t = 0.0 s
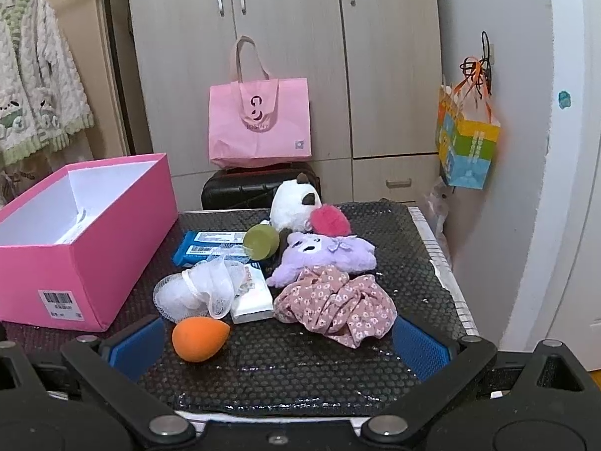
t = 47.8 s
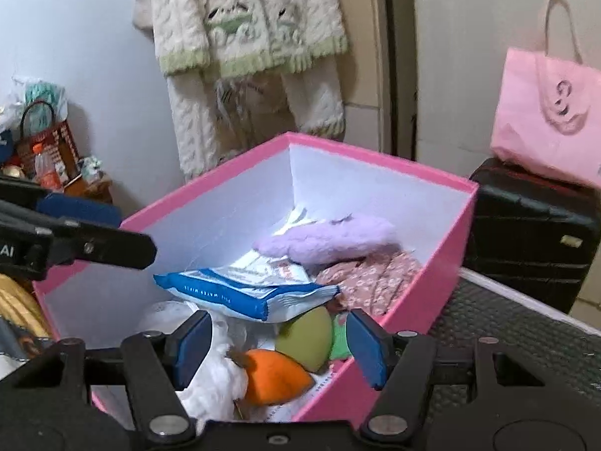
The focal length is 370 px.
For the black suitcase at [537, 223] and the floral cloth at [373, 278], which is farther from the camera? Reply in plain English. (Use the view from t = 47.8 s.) Out of the black suitcase at [537, 223] and the floral cloth at [373, 278], the one further from the camera is the black suitcase.
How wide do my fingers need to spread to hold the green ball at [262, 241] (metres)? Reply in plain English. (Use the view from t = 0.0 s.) The real width of the green ball at [262, 241] is roughly 0.043 m.
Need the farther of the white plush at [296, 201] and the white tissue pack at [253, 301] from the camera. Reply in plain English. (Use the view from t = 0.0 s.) Of the white plush at [296, 201] and the white tissue pack at [253, 301], the one sitting further away is the white plush.
